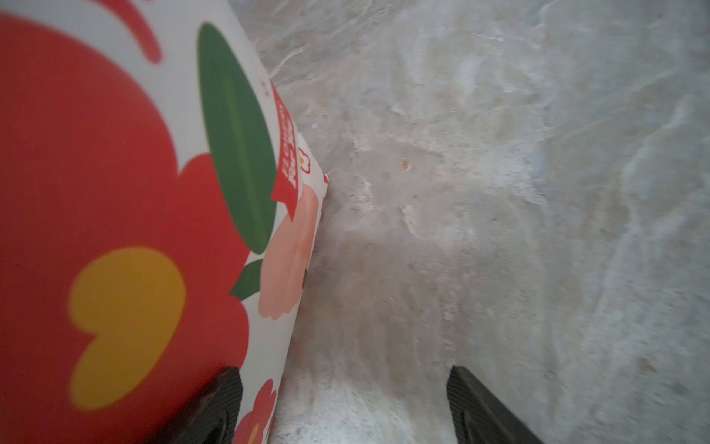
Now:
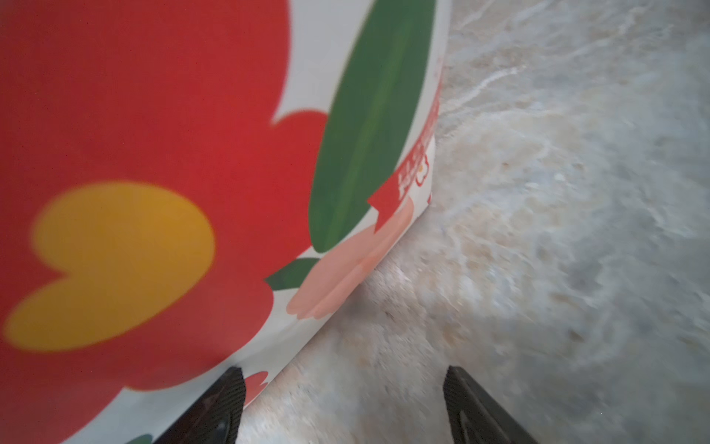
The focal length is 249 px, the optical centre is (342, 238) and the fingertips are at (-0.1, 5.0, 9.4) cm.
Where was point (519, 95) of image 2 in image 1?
[301, 69]
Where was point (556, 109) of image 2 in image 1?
[319, 77]
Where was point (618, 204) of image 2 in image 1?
[339, 138]
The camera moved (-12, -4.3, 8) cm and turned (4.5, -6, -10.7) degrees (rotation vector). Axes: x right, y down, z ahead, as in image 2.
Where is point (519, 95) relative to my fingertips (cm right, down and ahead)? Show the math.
Match in image 1: (301, 69)
Lens distortion: small
Without the rotation = (301, 69) rotated by (-4.5, 6, 10.7) degrees = (357, 95)
Shift in x = 357 − 519 = -162 px
Pixels from centre = 357 − 342 = 15 px
Depth = (focal length × move right − pixels from centre × move ahead) ÷ shift = (249 × (-12) − 15 × 8) ÷ (-162) = (-2988 − 120) ÷ (-162) = -3108 ÷ (-162) = 19.2 cm
Right of the camera ≈ 13.7 cm
Down from the camera ≈ -10.4 cm
From the fingertips = (right, down, depth) − fingertips = (13.7, -10.4, 19.2) − (-0.1, 5.0, 9.4) = (13.8, -15.4, 9.8) cm
Between the fingers? no
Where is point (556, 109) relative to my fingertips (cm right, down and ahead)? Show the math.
Match in image 1: (319, 77)
Lens distortion: small
Without the rotation = (319, 77) rotated by (-4.5, 6, 10.7) degrees = (373, 104)
Shift in x = 373 − 556 = -183 px
Pixels from centre = 373 − 342 = 31 px
Depth = (focal length × move right − pixels from centre × move ahead) ÷ shift = (249 × (-12) − 31 × 8) ÷ (-183) = (-2988 − 248) ÷ (-183) = -3236 ÷ (-183) = 17.7 cm
Right of the camera ≈ 15.2 cm
Down from the camera ≈ -8.6 cm
From the fingertips = (right, down, depth) − fingertips = (15.2, -8.6, 17.7) − (-0.1, 5.0, 9.4) = (15.3, -13.6, 8.3) cm
Between the fingers? no
